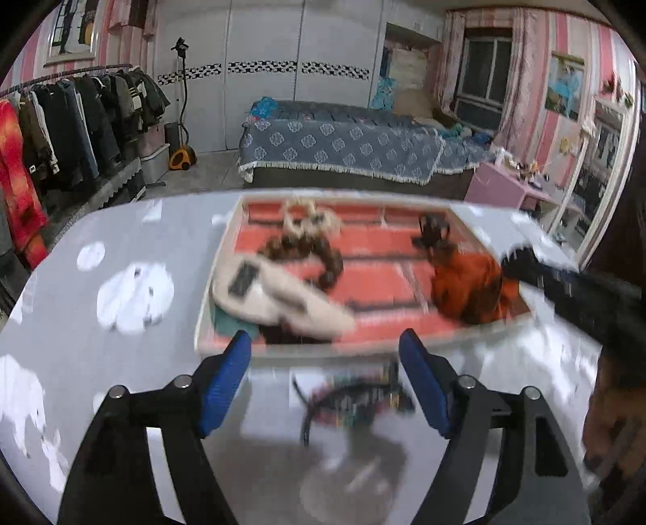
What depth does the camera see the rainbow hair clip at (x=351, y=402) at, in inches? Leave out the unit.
6.6
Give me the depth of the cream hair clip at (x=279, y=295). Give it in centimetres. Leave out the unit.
19.3
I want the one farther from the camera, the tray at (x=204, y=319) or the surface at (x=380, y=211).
surface at (x=380, y=211)
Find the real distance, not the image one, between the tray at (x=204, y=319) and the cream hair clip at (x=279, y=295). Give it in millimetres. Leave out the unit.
65
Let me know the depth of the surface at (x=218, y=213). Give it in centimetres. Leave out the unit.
35.2
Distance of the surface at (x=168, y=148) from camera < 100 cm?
Nope
